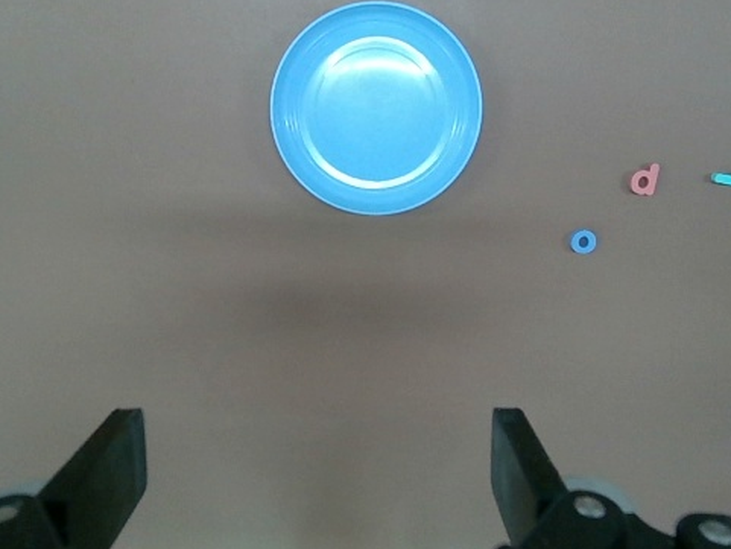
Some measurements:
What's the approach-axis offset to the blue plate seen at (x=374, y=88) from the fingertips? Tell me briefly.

About 0.414m, forward only.

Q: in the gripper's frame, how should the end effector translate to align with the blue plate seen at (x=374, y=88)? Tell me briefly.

0.026m to the right and 0.131m up in the gripper frame.

